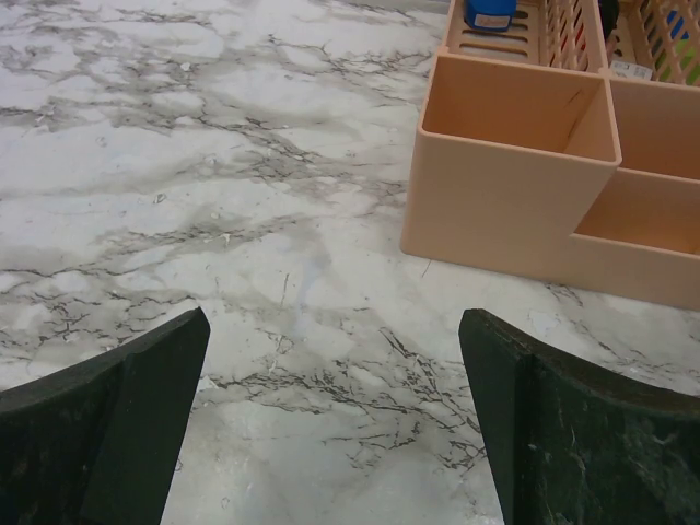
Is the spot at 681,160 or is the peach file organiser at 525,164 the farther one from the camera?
the spot at 681,160
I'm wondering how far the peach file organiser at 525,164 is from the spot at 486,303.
about 0.084 metres
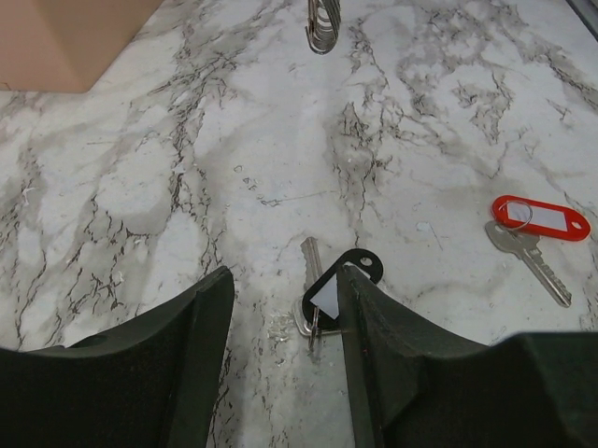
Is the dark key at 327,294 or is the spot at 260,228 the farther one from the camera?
the spot at 260,228
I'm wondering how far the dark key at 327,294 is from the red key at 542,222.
about 0.121 metres
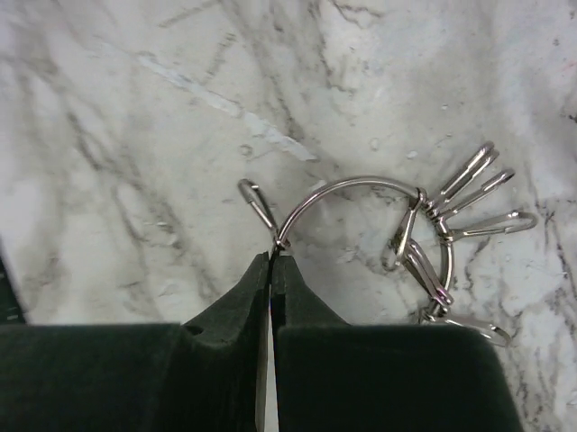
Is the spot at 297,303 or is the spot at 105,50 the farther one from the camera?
the spot at 105,50
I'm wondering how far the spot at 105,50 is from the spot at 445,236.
about 0.178 metres
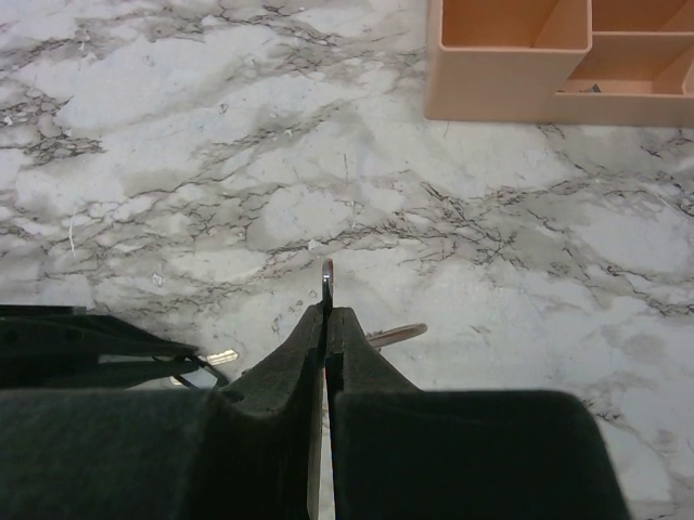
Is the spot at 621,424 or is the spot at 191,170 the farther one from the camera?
the spot at 191,170
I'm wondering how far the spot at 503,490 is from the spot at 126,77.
about 0.410 metres
